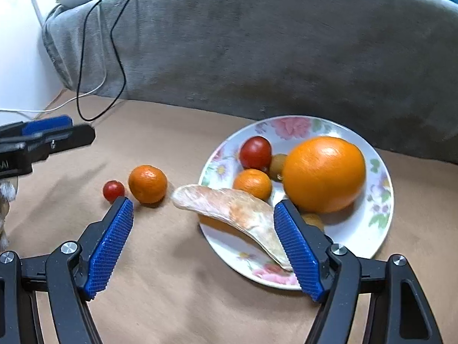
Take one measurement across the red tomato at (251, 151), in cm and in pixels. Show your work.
Actual size ≈ 3.0 cm
Opposite edges: (240, 150), (271, 155)
Size in pixels = sqrt((271 - 240)^2 + (155 - 150)^2) = 31 px
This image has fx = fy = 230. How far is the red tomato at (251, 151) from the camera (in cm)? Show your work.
Depth = focal length * actual size / size in pixels = 230 * 3.0 / 31 = 22.3 cm
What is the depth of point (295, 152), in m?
0.18
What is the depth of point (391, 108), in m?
0.19
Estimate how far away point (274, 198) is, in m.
0.21
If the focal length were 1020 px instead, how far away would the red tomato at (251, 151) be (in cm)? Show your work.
Depth = focal length * actual size / size in pixels = 1020 * 3.0 / 31 = 98.7 cm
